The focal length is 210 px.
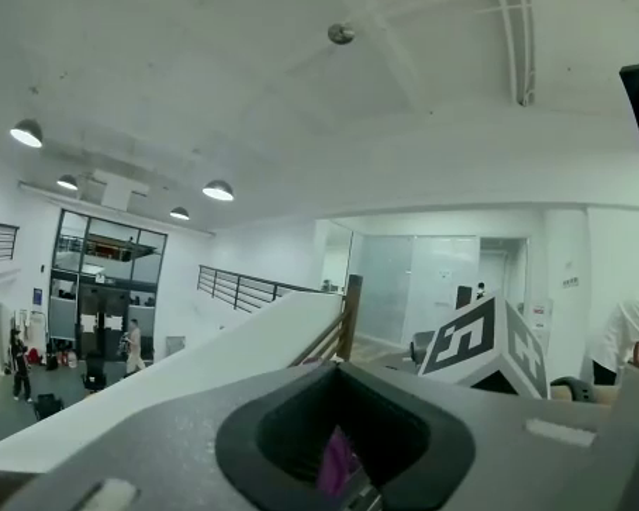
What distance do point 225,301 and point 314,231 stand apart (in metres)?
3.036

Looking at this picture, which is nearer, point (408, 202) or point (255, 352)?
point (255, 352)

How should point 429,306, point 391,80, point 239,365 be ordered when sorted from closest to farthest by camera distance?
point 239,365, point 391,80, point 429,306

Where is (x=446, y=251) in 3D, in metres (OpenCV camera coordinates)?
(2.334, -0.082, 3.524)

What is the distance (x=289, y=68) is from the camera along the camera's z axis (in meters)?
2.097

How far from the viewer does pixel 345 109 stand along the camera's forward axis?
2642 millimetres

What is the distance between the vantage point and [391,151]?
248.1 centimetres

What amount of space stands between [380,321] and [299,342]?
2496 mm

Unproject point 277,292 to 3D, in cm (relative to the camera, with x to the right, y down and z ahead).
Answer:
(-75.2, 66.0, 377.8)

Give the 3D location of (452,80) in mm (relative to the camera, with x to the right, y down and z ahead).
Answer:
(1467, -1982, 1732)

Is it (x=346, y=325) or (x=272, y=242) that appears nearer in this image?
(x=346, y=325)

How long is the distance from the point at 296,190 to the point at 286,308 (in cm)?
224.3

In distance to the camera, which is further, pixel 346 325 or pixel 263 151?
pixel 263 151

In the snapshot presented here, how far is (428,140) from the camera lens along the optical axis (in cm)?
218.1

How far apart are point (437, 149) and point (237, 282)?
455.9 cm

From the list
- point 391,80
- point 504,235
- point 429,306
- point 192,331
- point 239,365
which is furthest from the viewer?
point 192,331

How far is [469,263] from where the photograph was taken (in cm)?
321.6

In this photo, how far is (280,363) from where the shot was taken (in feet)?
6.264

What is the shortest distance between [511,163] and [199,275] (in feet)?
25.560

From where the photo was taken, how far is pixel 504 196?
1570 mm

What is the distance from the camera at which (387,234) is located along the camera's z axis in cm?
428.1

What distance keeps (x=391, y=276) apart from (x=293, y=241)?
207.7cm

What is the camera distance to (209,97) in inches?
100.58
